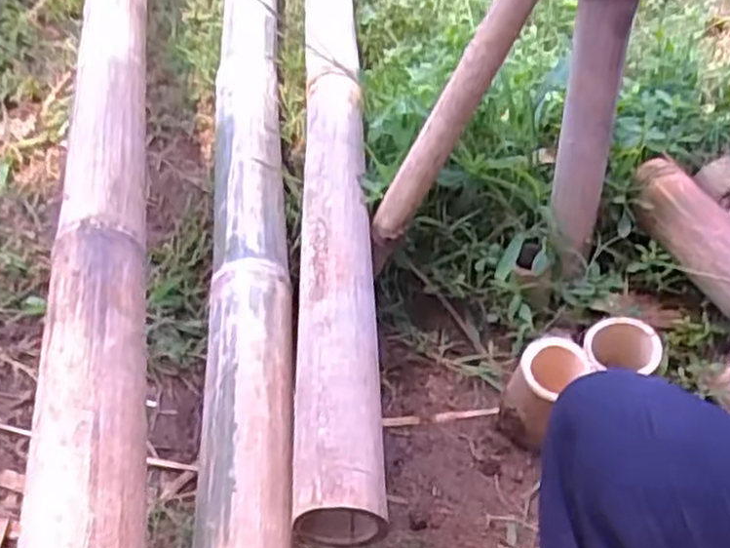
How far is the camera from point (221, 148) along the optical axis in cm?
100.1

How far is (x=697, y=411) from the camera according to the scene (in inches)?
20.97

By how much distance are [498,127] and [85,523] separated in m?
0.758

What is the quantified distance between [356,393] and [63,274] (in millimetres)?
262

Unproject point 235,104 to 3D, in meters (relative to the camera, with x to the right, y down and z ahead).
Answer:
(-0.161, -0.212, 1.027)

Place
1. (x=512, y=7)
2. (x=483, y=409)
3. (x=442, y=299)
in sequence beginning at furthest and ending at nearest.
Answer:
(x=442, y=299) > (x=483, y=409) > (x=512, y=7)

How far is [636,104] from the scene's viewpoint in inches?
37.66

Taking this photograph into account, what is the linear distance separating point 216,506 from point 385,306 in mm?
374

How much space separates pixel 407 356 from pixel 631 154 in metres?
0.352

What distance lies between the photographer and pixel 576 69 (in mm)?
791

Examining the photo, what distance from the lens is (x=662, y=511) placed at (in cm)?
48.7

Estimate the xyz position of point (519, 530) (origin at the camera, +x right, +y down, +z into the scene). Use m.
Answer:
(0.154, 0.255, 0.749)

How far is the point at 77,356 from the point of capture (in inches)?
23.53

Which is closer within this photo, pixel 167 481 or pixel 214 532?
pixel 214 532

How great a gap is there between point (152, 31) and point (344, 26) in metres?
0.357

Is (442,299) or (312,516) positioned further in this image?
(442,299)

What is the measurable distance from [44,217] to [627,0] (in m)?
0.741

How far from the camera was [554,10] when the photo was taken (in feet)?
4.039

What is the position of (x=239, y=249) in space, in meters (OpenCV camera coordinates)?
(-0.129, -0.025, 0.838)

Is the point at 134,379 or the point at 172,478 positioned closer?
the point at 134,379

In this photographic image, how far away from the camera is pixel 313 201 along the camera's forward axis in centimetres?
84.5

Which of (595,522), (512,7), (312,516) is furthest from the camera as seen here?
(512,7)

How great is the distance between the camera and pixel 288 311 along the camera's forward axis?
802 millimetres
